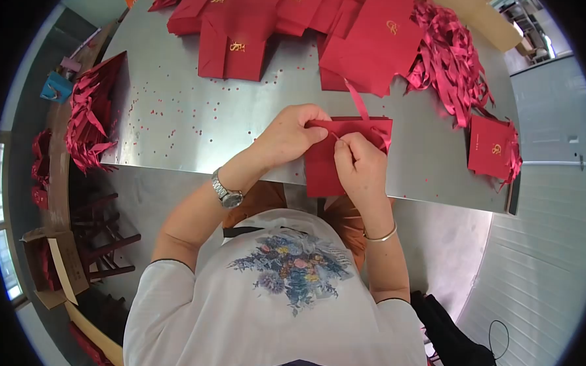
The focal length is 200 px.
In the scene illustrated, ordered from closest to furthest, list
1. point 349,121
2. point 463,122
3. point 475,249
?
point 349,121
point 463,122
point 475,249

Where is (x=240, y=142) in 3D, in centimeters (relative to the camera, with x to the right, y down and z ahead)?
(-9.5, -7.4, 35.0)

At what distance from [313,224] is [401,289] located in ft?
0.751

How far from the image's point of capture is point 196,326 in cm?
14.4

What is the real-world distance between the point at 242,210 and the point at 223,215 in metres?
0.218

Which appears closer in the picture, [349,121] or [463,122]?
[349,121]

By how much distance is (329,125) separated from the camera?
274 mm

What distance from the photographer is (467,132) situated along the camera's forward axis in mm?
351

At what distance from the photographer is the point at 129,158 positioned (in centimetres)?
34.8

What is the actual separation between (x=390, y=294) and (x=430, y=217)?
1.116 metres

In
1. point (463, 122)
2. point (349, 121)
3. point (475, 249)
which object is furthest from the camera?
point (475, 249)

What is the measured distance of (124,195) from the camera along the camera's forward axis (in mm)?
1126

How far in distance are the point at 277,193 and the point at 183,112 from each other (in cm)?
31.2

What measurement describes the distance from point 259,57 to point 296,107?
0.161m

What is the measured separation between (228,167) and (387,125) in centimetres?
24.4

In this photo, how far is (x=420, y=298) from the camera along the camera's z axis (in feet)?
3.402

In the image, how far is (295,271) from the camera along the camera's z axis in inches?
10.45

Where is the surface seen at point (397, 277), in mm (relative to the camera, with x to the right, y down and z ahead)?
(181, 163, 287)

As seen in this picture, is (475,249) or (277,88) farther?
(475,249)

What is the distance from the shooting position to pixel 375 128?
279 millimetres

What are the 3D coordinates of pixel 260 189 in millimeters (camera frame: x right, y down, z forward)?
(-80, 16, 497)

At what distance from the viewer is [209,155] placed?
0.352m

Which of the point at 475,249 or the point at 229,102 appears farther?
the point at 475,249
